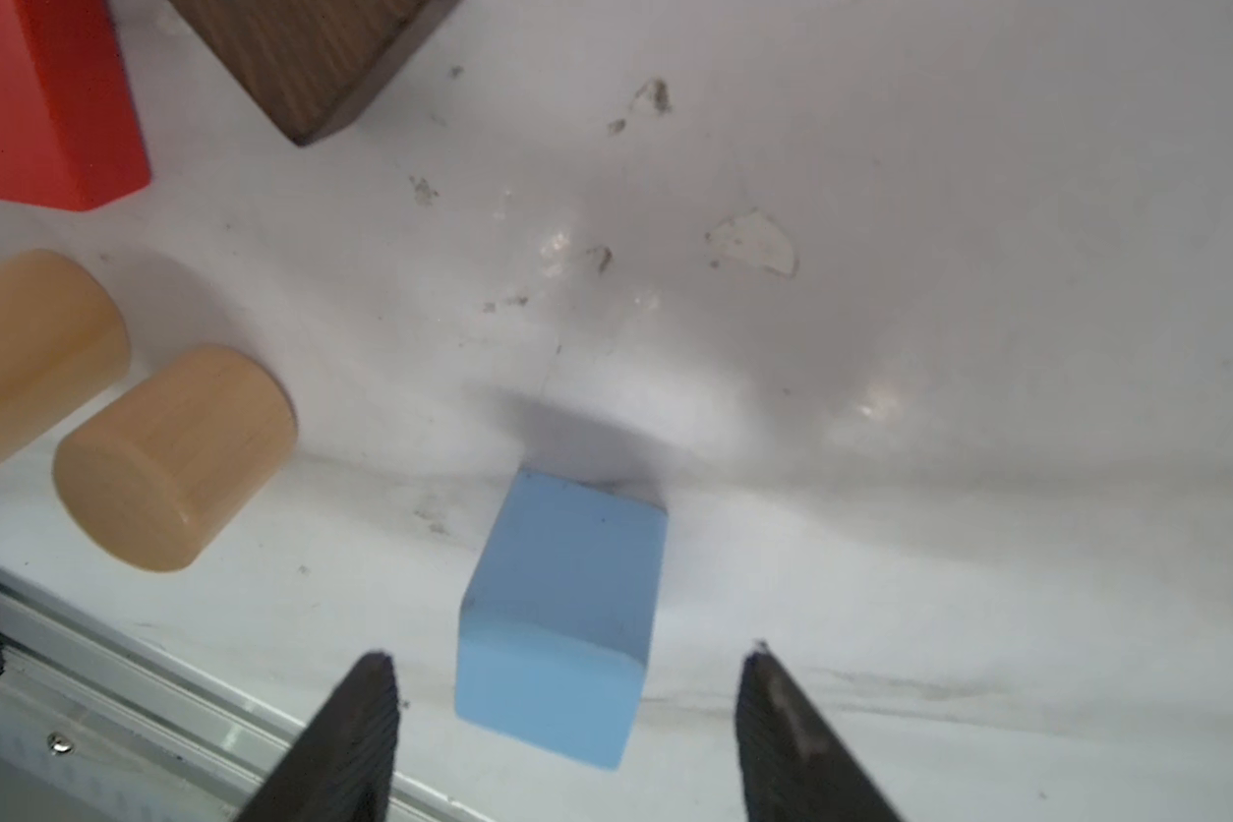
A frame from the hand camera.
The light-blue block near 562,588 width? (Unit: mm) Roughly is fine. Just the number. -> 29
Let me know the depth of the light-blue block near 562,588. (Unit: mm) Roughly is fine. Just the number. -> 106
